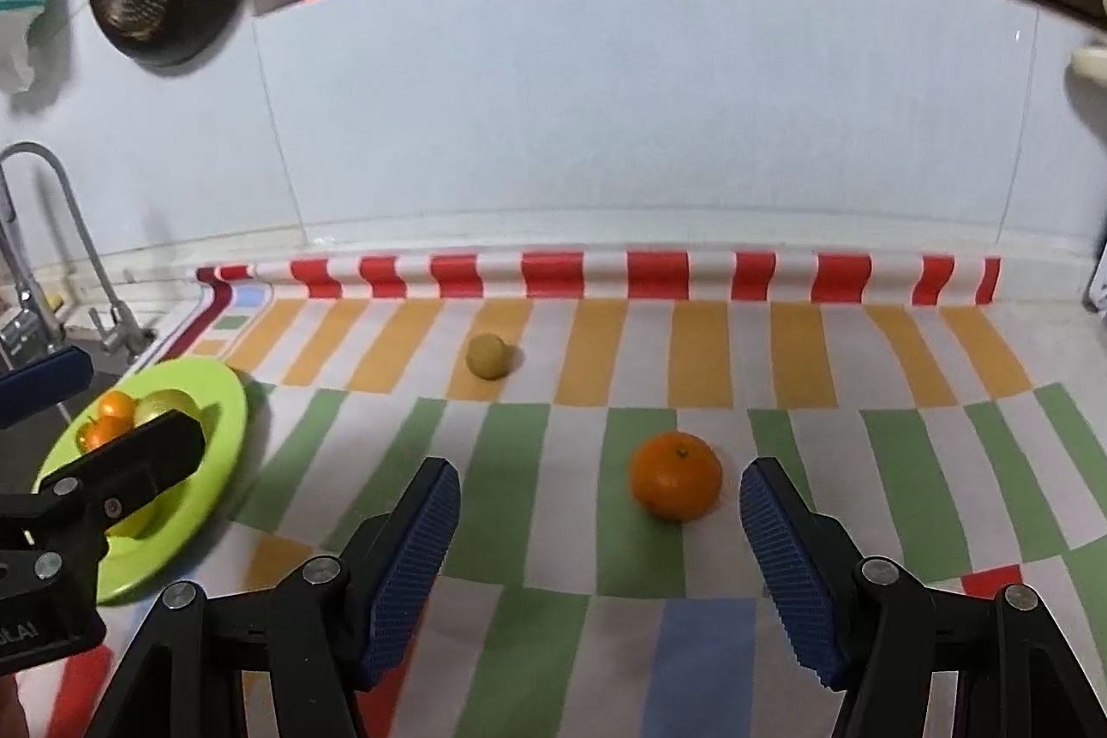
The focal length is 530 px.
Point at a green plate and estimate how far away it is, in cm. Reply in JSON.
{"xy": [194, 512], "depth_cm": 21.4}
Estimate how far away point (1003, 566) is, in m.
0.18
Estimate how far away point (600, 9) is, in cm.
29.0
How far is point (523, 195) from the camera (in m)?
0.37
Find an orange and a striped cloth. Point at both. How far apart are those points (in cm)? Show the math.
Orange: pixel (675, 469), depth ≈ 22.1 cm
Striped cloth: pixel (599, 678), depth ≈ 17.2 cm
Difference in the image plane ≈ 8.2 cm
Depth difference = 22.1 - 17.2 = 4.9 cm
Distance = sqrt(difference in the image plane^2 + depth difference^2) = sqrt(8.2^2 + 4.9^2) = 9.6 cm
